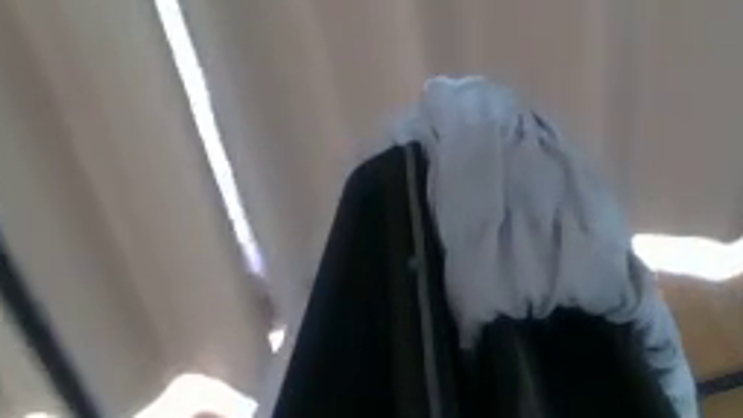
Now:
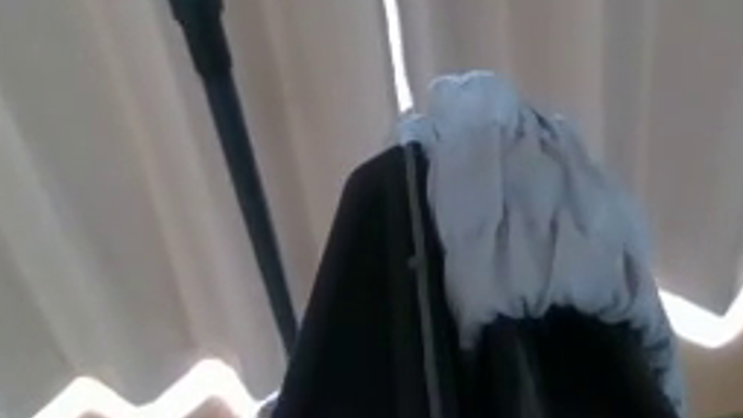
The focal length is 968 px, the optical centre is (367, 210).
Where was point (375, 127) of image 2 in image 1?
[159, 121]
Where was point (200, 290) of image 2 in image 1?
[0, 338]
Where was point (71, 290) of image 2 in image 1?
out of view
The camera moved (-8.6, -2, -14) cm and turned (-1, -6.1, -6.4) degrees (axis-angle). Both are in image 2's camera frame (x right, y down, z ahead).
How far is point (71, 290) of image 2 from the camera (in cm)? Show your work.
Same point in image 1: out of view, so can't triangulate
Depth by eye ≈ 119.5 cm
